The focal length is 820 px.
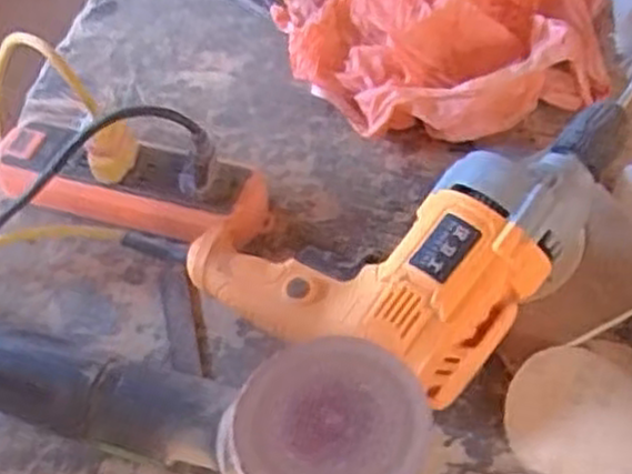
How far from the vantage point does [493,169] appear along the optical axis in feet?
1.623

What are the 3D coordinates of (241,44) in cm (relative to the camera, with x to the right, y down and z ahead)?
(-6.4, -16.6, 71.4)

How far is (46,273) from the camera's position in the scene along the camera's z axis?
587 mm

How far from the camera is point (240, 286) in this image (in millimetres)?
517

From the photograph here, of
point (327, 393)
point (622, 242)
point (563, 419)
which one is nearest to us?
point (327, 393)

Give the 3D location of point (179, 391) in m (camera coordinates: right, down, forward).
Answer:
(-0.076, 0.086, 0.456)

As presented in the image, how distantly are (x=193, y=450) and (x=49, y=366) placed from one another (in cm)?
10.2

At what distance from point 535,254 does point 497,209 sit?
0.116 feet

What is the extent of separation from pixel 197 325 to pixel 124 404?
102 millimetres

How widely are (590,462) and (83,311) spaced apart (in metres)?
0.339

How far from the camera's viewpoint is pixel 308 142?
2.088ft

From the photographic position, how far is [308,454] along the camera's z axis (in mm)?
382

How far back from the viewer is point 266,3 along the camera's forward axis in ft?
2.373

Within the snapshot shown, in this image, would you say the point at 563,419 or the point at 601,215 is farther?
the point at 601,215

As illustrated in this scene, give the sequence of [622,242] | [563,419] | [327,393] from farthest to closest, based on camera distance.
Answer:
[622,242], [563,419], [327,393]

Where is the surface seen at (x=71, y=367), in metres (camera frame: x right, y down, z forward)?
(-0.140, 0.075, 0.471)

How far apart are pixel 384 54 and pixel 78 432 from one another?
1.168ft

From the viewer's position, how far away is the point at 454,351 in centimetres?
46.7

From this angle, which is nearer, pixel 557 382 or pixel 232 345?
pixel 557 382

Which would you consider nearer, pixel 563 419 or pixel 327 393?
pixel 327 393

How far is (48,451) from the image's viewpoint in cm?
50.3

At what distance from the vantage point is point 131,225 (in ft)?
1.915

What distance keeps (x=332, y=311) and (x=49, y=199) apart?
0.245 m
